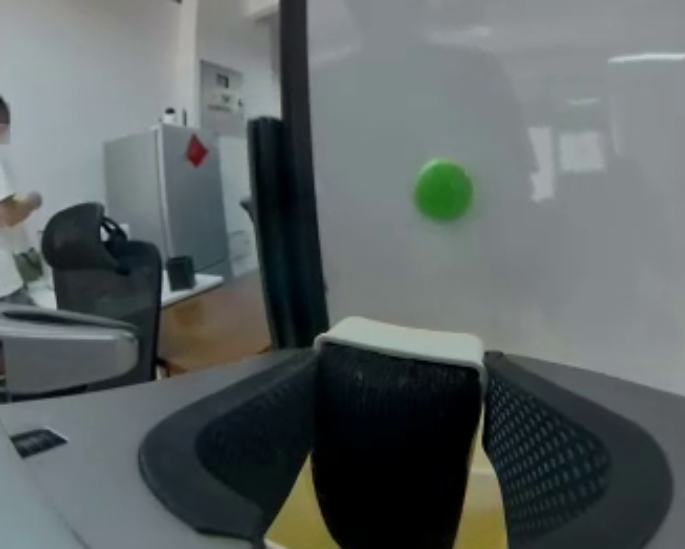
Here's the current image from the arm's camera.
Does the spot at 311,120 fall at a range of less than 41 cm from the camera? Return a boolean. Answer: true
Distance from camera to the spot at 480,216: does it exceed 8.8 cm? Return a boolean. Answer: true
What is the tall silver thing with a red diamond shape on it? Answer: A refrigerator
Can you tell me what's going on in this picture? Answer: This looks like an office seen from a gripper holding a black, fuzzy-faced object with a pale edge in front of a glossy whiteboard. A round green piece is stuck to the board. On the left are a mesh office chair, a silver fridge and part of a person in a white top.
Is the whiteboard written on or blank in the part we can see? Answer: Blank
Measure how far the spot at 480,216 and the black eraser seen at 399,466 are from each other. Answer in cm. Answer in a sentence. Answer: The vector from the spot at 480,216 to the black eraser seen at 399,466 has a length of 11.9 cm.
Looking at this photo, is the spot at 179,93 farther from the camera than the black eraser seen at 399,466? Return a boolean. Answer: true
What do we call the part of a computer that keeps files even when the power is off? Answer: A storage drive
